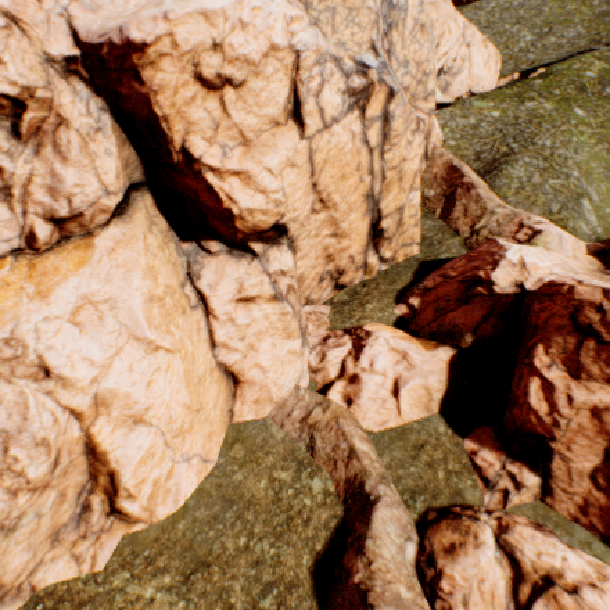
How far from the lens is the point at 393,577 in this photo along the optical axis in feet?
46.4

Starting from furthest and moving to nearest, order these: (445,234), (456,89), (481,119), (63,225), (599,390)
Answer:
(456,89), (481,119), (445,234), (599,390), (63,225)

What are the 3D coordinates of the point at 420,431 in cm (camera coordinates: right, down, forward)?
(492, 536, 1933)

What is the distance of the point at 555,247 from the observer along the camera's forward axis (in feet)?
87.8

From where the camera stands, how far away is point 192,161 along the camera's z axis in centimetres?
1650

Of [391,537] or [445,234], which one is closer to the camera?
[391,537]

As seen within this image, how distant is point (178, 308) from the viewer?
17903 millimetres

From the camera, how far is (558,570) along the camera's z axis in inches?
563

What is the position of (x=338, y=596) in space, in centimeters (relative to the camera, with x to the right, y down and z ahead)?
(100, 871, 1383)

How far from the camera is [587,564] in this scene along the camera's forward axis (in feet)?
50.6

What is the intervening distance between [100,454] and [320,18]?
19191mm

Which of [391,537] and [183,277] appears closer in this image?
[391,537]

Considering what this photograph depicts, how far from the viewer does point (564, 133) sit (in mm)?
35575

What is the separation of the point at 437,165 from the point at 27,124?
27630mm

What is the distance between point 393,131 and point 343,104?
3621mm

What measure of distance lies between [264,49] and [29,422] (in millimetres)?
15240

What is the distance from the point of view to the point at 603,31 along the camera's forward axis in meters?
56.7

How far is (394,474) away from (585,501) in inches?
266

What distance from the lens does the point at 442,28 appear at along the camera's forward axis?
35152mm

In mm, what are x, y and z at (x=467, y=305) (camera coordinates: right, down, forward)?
(8130, -19, 22374)

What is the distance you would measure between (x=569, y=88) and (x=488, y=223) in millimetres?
22726

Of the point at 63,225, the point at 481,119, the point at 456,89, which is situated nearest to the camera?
the point at 63,225

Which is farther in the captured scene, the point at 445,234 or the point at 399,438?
the point at 445,234
